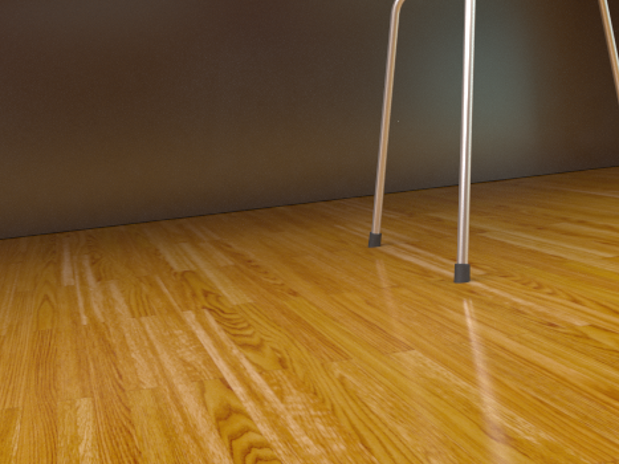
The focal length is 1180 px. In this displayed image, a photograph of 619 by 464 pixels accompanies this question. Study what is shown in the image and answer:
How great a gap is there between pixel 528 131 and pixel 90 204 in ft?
3.01

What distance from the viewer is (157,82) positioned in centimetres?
229

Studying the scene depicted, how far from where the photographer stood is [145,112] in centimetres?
230

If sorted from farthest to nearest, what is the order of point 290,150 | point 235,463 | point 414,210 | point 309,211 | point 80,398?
1. point 290,150
2. point 309,211
3. point 414,210
4. point 80,398
5. point 235,463

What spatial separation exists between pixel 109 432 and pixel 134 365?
0.21 metres

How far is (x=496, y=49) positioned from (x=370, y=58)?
27 centimetres

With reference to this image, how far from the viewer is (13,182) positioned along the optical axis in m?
2.25

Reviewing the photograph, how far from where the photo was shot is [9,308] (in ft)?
4.63

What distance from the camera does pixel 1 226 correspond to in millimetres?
2257

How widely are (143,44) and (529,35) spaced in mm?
805

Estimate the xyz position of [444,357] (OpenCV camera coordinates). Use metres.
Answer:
(0.11, 0.10, 0.95)

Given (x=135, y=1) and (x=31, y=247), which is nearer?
(x=31, y=247)

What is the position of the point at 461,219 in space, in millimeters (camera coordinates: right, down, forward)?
(165, -14, 1284)

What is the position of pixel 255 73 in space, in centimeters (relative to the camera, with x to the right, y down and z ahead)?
(-11, -32, 233)

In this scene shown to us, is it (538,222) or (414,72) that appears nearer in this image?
(538,222)

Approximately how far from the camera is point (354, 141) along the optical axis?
2.39 m

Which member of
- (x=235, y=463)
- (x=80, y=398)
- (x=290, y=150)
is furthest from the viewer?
(x=290, y=150)

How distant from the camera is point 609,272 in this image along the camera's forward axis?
49.5 inches

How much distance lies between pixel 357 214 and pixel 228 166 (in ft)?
1.21

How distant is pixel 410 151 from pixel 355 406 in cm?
162

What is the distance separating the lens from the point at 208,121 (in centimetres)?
232

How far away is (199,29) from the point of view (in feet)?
7.56

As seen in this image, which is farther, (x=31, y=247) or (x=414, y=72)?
(x=414, y=72)
